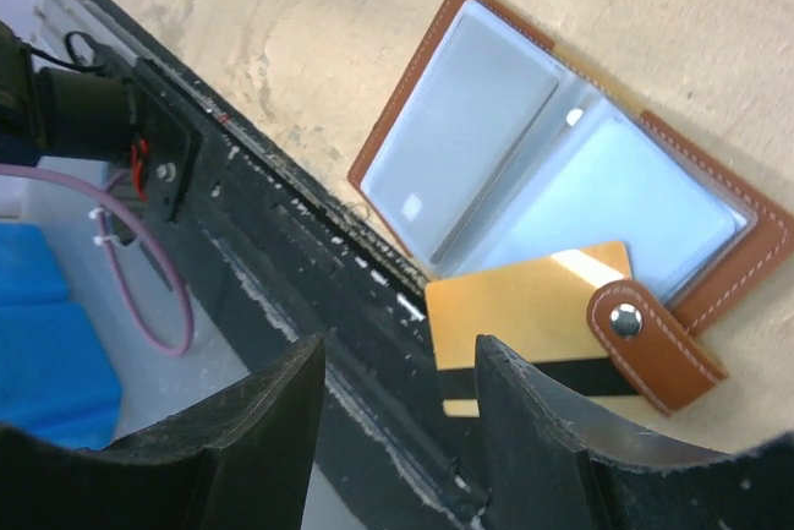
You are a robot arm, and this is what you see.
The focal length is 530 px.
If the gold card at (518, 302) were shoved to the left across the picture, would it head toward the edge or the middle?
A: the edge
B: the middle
B
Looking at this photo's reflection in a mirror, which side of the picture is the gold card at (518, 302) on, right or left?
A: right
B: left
B
